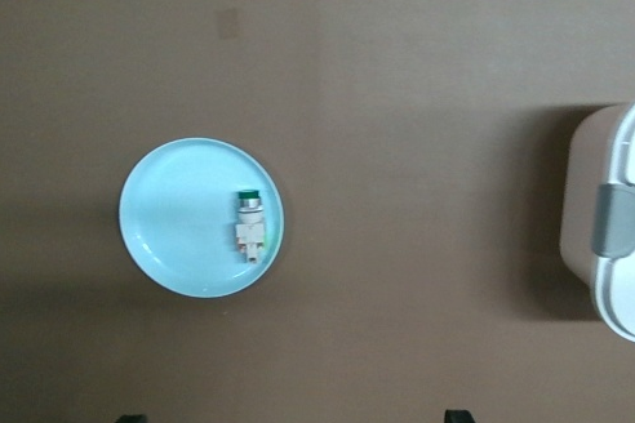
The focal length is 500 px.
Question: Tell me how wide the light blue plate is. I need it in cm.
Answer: 18.7 centimetres

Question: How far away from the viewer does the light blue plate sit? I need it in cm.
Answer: 57.5 centimetres

